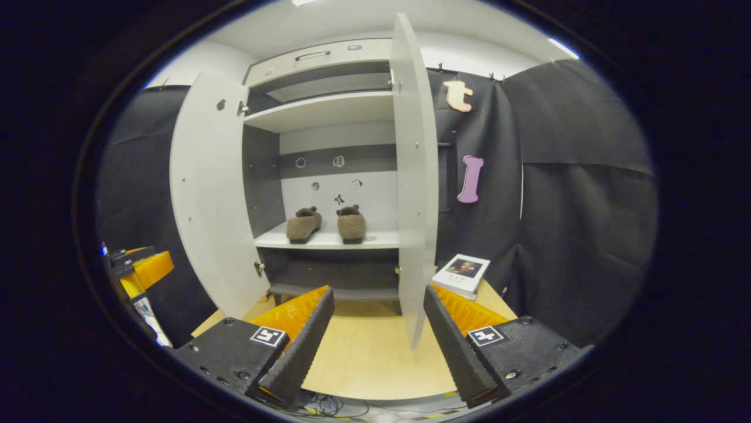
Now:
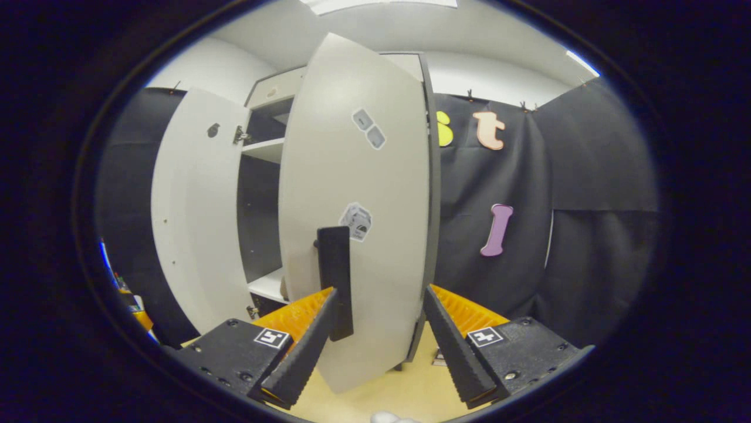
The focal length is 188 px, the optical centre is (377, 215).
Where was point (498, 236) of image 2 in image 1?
[472, 184]
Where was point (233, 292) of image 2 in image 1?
[241, 249]
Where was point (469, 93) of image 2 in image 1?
[440, 65]
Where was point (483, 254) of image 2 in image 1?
[460, 200]
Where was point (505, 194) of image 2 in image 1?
[475, 149]
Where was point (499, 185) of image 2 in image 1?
[469, 141]
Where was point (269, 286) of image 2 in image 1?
[274, 238]
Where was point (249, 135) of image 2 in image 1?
[249, 108]
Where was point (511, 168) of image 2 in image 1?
[480, 127]
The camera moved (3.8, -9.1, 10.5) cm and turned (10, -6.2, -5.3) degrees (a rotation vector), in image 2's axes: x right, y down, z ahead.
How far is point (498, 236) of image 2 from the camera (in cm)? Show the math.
Match in image 1: (472, 184)
Lens distortion: too large to triangulate
Depth ≈ 79.1 cm
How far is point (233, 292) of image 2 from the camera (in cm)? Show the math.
Match in image 1: (241, 249)
Lens distortion: too large to triangulate
Depth ≈ 36.0 cm
